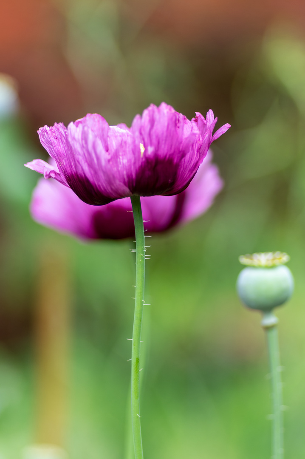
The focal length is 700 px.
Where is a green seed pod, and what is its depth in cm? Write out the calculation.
Location: (265, 281)
Edge pixels: (257, 309), (273, 252)
Apparent size = √((273 - 257)² + (309 - 252)²) = 59 px
True size ≈ 2.8 cm
Distance from the camera = focal length × true size / apparent size = 700 × 2.8 / 59 = 33.2 cm
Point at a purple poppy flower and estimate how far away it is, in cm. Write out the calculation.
Location: (127, 154)
Edge pixels: (26, 165), (229, 127)
Apparent size = √((229 - 26)² + (165 - 127)²) = 207 px
True size ≈ 8.6 cm
Distance from the camera = focal length × true size / apparent size = 700 × 8.6 / 207 = 29.1 cm
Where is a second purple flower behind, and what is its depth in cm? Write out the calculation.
Location: (115, 213)
Edge pixels: (33, 217), (214, 196)
Apparent size = √((214 - 33)² + (217 - 196)²) = 182 px
True size ≈ 10.2 cm
Distance from the camera = focal length × true size / apparent size = 700 × 10.2 / 182 = 39.2 cm
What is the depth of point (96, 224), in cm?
38.5
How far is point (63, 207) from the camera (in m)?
0.39
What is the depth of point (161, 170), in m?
0.29
